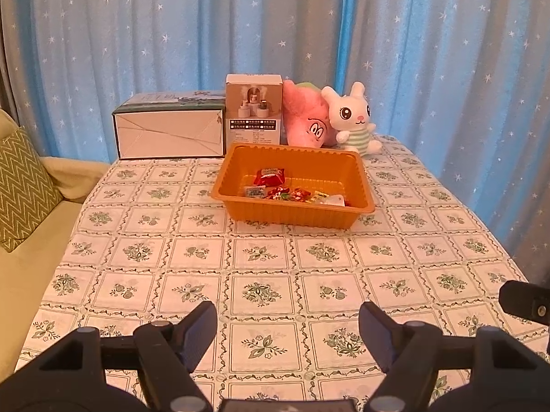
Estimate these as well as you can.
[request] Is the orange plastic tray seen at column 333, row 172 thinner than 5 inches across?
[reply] Nope
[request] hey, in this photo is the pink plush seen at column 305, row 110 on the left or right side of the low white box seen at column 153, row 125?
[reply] Right
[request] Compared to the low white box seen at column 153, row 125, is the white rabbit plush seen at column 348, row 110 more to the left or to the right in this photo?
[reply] Right
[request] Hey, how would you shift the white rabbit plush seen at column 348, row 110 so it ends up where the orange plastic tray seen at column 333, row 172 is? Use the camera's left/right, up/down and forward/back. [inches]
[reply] 1.9 inches to the left, 6.4 inches down, 2.3 inches back
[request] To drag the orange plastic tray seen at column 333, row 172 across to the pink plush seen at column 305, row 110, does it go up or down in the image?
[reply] Up
